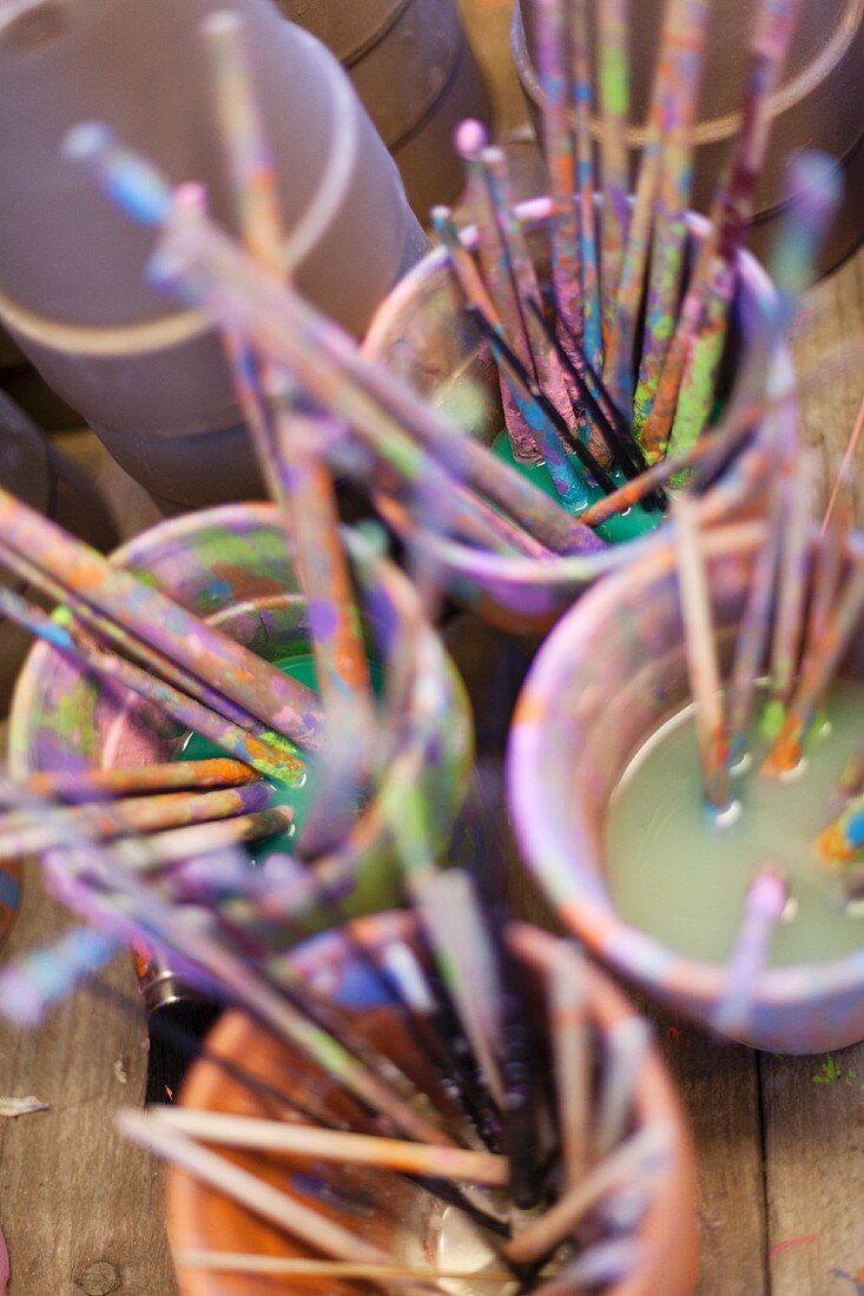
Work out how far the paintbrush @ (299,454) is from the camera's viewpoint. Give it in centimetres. 46.9
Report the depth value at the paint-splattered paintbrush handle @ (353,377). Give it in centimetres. 48.4
